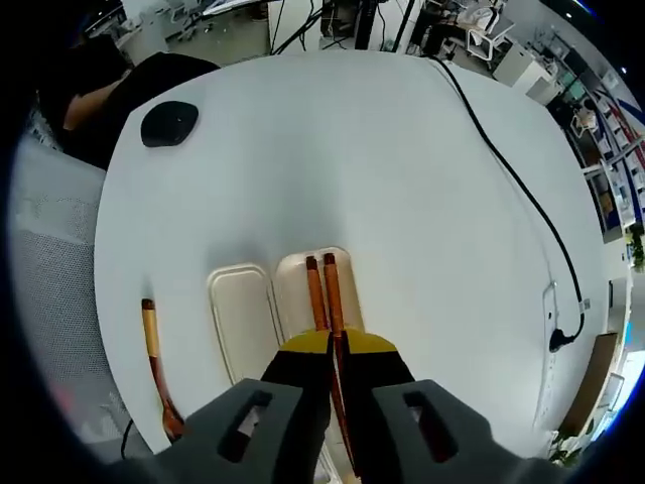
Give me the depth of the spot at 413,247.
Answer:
17.5 cm
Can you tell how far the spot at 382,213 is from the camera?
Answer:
18.1 cm
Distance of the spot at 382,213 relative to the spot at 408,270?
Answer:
5.4 cm
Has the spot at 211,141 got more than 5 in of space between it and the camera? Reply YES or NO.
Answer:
YES
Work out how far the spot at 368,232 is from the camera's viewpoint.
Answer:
17.5 cm
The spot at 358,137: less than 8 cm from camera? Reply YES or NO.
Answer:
NO
